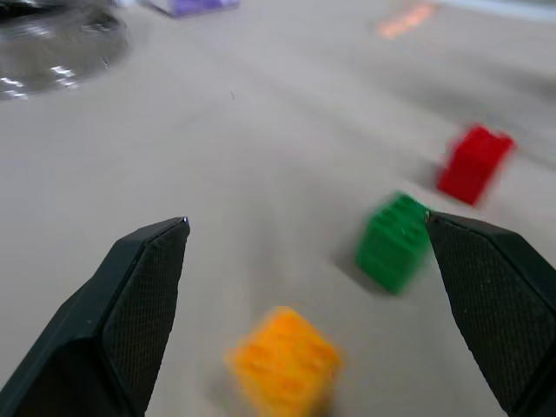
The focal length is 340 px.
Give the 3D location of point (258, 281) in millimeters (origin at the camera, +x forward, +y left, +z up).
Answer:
(191, 12, -41)

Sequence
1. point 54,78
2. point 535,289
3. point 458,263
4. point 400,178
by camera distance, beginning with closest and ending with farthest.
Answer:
point 535,289 < point 458,263 < point 400,178 < point 54,78

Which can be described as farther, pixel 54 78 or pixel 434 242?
pixel 54 78

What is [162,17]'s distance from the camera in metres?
0.556

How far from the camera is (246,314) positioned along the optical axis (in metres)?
0.175

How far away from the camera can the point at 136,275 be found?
0.219ft

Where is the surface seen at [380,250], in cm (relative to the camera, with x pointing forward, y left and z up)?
(18.1, -5.2, -2.3)

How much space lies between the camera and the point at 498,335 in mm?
70

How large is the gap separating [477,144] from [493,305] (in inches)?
7.22

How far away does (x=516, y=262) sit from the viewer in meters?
0.068

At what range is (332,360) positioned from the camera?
13.2cm

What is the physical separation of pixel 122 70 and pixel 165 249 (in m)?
0.407

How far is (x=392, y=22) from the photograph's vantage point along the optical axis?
1.710 ft

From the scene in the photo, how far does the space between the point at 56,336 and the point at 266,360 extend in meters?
0.091

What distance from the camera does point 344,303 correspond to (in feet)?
0.594

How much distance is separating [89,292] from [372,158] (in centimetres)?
24.2

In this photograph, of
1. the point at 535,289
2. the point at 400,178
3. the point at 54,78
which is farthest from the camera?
the point at 54,78

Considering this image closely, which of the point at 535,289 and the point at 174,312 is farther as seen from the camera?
the point at 174,312

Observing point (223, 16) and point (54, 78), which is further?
point (223, 16)

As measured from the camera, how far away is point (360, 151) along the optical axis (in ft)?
0.916

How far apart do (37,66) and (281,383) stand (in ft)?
1.338

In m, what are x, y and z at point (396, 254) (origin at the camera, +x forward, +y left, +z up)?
(0.174, -0.059, -0.024)

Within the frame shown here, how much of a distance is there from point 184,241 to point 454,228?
0.242 ft
